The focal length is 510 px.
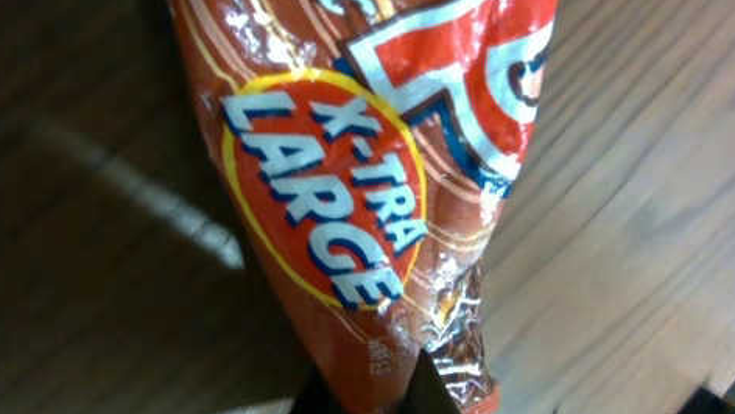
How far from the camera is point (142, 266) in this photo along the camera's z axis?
70mm

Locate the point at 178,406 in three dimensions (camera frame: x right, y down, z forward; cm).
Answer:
(-3.1, 3.3, 8.2)

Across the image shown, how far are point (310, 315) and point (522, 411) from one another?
0.115 meters

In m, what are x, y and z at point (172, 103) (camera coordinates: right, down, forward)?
(-0.025, -0.013, 0.064)

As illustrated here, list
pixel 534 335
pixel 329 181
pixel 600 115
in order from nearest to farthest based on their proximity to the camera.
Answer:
pixel 329 181 < pixel 600 115 < pixel 534 335

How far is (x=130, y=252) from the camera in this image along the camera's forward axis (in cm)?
6.8

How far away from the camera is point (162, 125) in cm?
6.4

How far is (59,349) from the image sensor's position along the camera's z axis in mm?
68

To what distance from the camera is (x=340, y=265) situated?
6.9 cm

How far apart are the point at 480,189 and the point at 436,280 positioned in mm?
15

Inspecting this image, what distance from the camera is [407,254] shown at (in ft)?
0.236

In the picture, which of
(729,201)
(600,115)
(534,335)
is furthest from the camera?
(729,201)

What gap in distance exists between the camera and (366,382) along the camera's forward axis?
0.076 metres

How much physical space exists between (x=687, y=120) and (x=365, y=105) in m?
0.123

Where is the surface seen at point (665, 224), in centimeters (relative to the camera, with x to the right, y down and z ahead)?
(9.7, 0.6, 16.5)

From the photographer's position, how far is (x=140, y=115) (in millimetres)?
62

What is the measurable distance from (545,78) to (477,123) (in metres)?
0.041

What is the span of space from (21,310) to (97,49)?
0.034 m

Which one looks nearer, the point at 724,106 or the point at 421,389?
the point at 421,389

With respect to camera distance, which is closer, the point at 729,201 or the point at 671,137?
the point at 671,137

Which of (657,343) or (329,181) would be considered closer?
(329,181)

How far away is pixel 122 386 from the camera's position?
0.075 m

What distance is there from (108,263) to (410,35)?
0.049 metres
